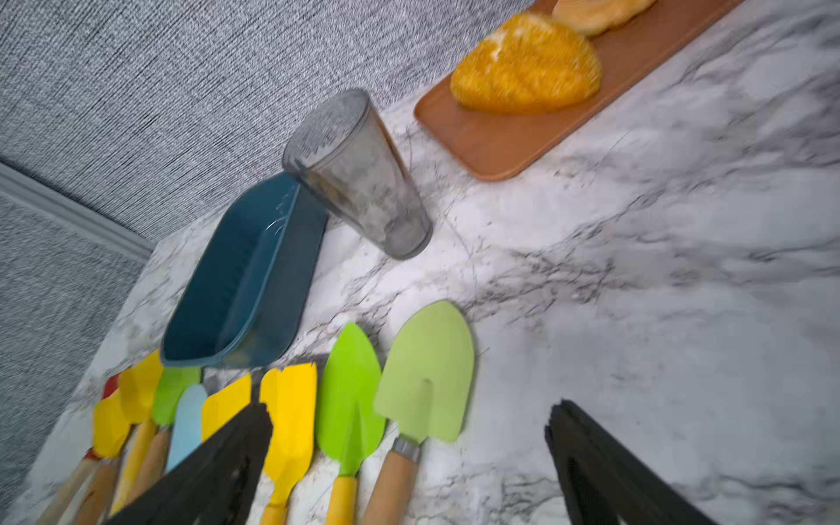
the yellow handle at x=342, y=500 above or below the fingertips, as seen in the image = below
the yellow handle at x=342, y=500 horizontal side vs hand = left
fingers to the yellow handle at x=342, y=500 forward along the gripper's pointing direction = 5.2 cm
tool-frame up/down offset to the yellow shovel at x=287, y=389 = 14.5 cm down
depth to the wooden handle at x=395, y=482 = 19.5 cm
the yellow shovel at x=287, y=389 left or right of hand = left
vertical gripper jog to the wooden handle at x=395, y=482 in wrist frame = 12.6 cm down
